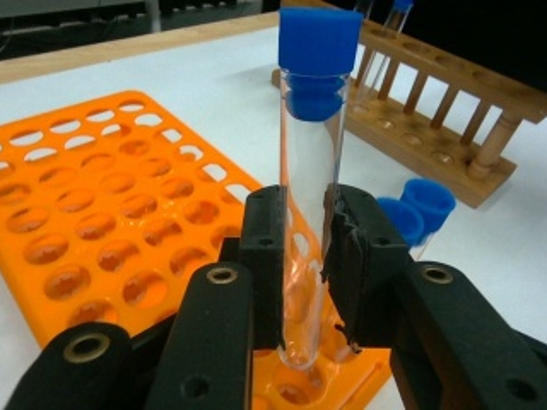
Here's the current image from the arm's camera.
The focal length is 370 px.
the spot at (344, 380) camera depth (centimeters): 13.6
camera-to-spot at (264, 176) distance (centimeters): 29.1
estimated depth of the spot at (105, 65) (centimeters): 39.1
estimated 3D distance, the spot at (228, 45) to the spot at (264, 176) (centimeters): 25.4
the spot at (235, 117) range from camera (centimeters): 34.7
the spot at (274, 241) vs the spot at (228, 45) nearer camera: spot at (274, 241)
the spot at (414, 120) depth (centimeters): 35.1
